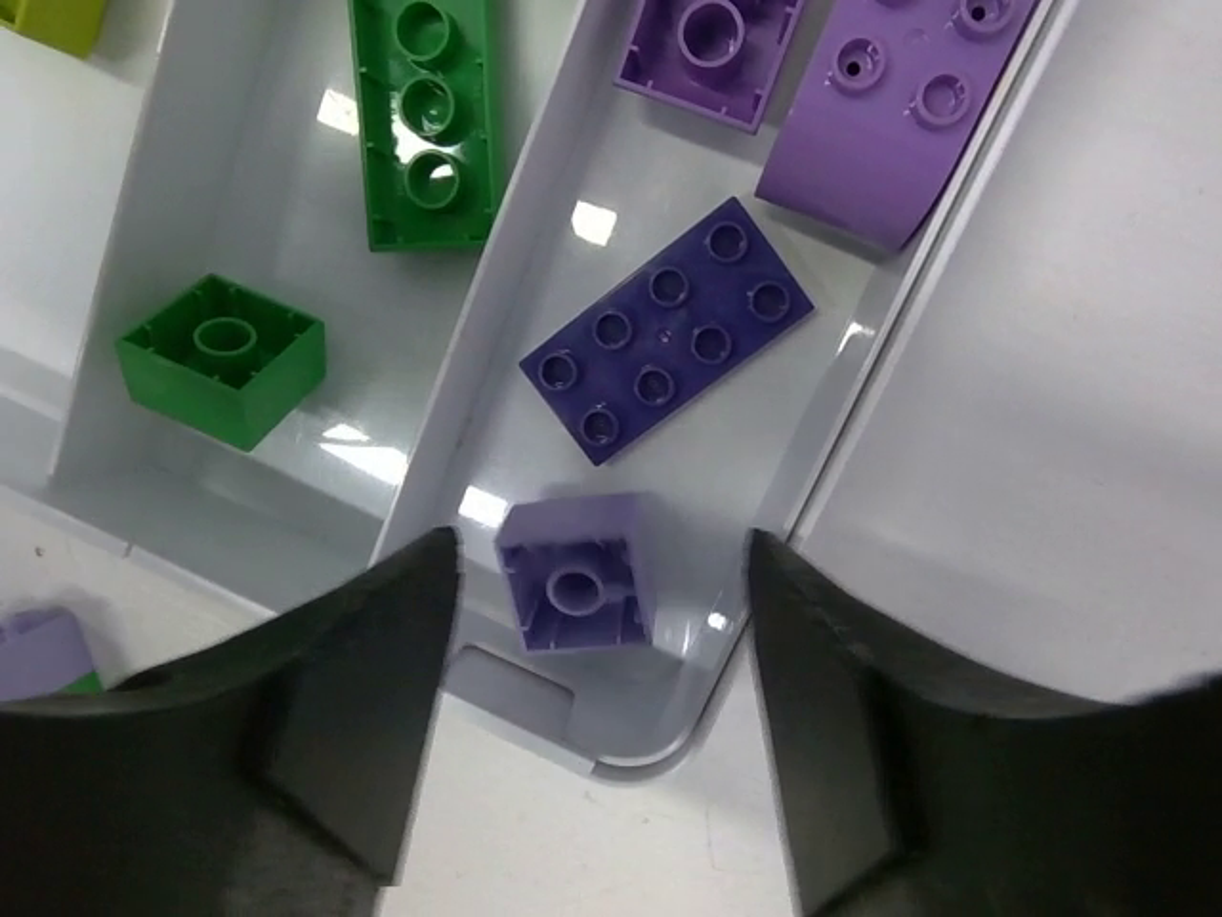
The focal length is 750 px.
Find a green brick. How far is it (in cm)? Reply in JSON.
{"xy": [226, 358], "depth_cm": 17.1}
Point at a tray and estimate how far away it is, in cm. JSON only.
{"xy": [621, 170], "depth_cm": 17.7}
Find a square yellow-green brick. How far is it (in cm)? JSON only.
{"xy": [62, 33], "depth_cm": 17.5}
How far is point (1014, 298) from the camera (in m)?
0.178
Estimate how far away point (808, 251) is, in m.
0.177
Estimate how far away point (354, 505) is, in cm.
20.3
